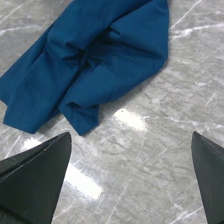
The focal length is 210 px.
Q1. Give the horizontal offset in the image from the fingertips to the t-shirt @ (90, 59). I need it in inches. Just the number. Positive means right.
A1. -3.1

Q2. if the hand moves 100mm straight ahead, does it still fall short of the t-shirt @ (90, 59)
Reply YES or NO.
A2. YES

